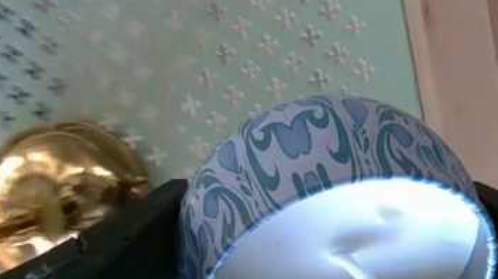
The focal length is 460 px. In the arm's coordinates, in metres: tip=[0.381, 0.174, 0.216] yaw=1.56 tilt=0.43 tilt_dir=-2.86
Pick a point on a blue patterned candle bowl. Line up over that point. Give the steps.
Blue patterned candle bowl: at (337, 241)
Spot straight below the gripper: (329, 211)
Offset right in the picture ≈ 0.002 m
Offset up in the picture ≈ -0.004 m
Picture right, in the arm's axes = (cos(yaw), sin(yaw)) = (cos(1.56), sin(1.56)) = (0.011, 1.000)
Picture up, in the arm's axes = (-sin(yaw), cos(yaw)) = (-1.000, 0.011)
Move = offset right × picture right + offset up × picture up = 0.002 × (0.011, 1.000) + (-0.004) × (-1.000, 0.011) = (0.004, 0.002) m
Target = tip + move = (0.381, 0.174) + (0.004, 0.002) = (0.385, 0.176) m
Distance to move = √(0.004² + 0.002²) = 0.004 m
Already lined up (within 0.02 m)? 0.004 < 0.02, so yes
